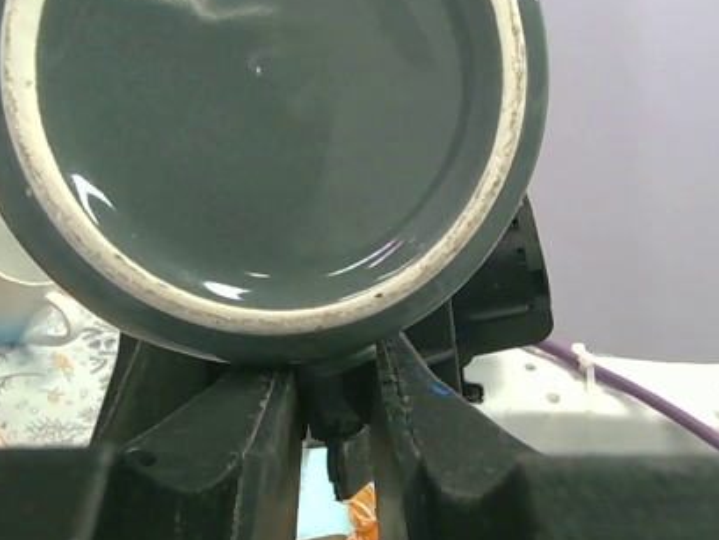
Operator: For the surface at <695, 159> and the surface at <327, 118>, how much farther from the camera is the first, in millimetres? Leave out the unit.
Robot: 552
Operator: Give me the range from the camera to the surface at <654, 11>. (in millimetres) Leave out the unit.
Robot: 626
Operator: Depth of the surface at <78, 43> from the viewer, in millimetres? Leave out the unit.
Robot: 87
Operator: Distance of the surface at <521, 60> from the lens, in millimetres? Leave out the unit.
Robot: 96
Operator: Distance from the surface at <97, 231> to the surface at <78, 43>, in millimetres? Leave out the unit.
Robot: 25
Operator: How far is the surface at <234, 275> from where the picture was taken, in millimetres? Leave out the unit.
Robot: 98
